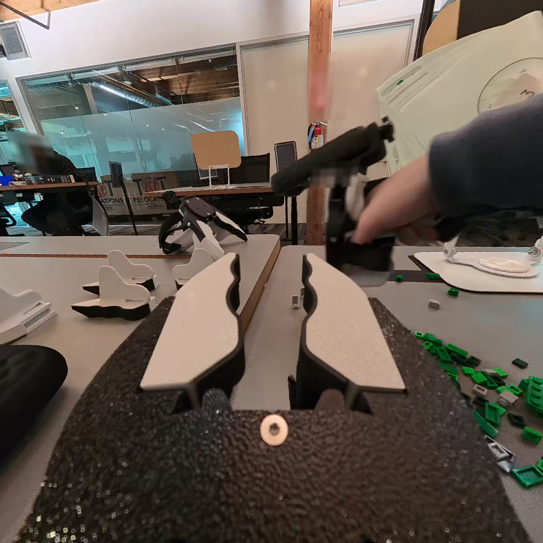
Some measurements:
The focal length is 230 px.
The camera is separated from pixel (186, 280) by 0.306 m.
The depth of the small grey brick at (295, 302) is 0.316 m.
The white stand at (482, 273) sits 0.377 m from the camera.
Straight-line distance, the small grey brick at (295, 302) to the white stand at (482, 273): 0.324 m.
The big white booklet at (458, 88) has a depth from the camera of 0.296 m.
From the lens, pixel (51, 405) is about 0.163 m away.
